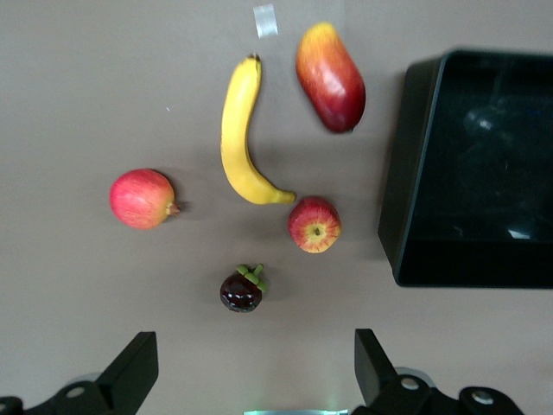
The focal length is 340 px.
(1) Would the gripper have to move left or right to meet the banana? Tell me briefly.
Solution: Left.
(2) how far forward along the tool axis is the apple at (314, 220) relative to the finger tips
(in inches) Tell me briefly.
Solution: Around 10.1 inches to go.
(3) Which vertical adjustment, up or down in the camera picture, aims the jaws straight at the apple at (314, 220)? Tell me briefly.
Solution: Up.
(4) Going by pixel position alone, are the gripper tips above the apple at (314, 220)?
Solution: No.
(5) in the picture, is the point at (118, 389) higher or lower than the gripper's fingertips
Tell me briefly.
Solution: The point at (118, 389) is lower in the picture.
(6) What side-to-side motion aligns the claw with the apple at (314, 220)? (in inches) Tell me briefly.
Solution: About 2.1 inches to the right.
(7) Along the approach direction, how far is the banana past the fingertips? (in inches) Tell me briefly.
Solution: Still 10.7 inches.
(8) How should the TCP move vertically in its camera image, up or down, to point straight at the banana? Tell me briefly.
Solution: Head up to aim at the banana.
